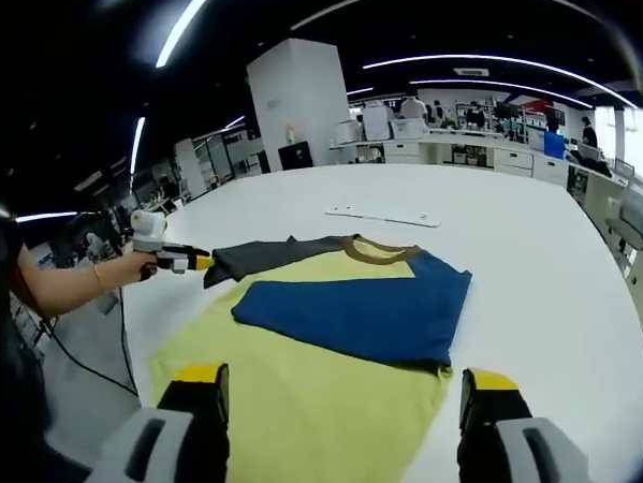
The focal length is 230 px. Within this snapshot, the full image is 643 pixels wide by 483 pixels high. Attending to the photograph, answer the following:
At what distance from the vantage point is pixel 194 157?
5065 mm

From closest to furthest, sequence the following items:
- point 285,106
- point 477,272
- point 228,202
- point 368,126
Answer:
point 477,272 < point 228,202 < point 368,126 < point 285,106

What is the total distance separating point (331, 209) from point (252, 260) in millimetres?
261

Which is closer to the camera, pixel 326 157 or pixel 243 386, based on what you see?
pixel 243 386

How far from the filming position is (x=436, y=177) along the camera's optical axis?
2.343 ft

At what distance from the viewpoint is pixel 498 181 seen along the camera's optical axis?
60.3 cm

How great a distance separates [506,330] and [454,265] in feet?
0.449

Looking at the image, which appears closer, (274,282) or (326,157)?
(274,282)

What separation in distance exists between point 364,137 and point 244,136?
4494 mm

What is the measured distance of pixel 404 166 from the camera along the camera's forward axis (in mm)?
933

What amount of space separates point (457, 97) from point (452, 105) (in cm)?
34.0

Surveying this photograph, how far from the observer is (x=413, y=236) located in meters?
0.401

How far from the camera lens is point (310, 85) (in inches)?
103.08

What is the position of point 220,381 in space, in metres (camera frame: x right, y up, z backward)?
(-0.046, -0.060, -0.079)

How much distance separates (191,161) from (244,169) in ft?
4.958

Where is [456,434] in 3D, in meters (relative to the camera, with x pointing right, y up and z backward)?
(0.108, -0.157, -0.109)

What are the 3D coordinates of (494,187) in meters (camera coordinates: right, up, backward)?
(0.544, 0.191, -0.559)

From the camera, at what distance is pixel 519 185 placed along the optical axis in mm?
551

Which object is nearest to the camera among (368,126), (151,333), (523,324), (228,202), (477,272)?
(523,324)

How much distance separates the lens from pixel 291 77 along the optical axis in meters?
2.519

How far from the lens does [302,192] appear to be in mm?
847

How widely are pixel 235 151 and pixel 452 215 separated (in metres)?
6.322

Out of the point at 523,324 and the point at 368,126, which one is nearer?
the point at 523,324
